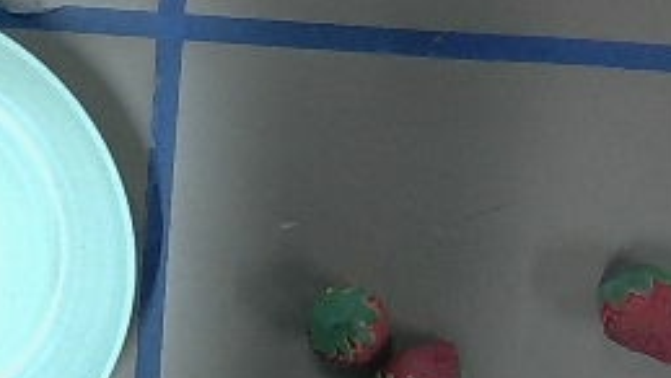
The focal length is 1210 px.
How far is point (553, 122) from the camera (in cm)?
45.5
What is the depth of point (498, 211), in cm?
46.3
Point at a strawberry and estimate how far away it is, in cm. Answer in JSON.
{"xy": [641, 304], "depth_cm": 44.2}
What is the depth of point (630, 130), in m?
0.46
